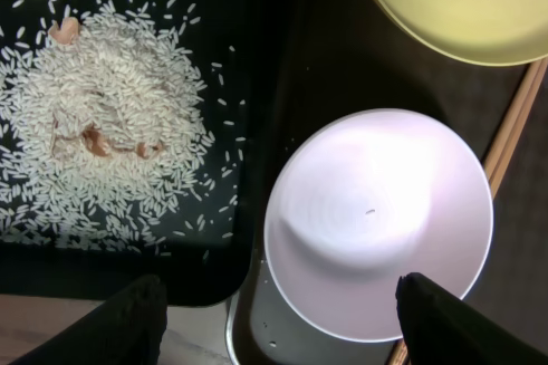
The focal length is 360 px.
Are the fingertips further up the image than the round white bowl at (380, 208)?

no

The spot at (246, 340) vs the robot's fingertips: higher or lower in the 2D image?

lower

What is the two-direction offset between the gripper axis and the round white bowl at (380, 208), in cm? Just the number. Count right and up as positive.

[6.3, -5.1]

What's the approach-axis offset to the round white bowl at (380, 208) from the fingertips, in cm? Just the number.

12.0

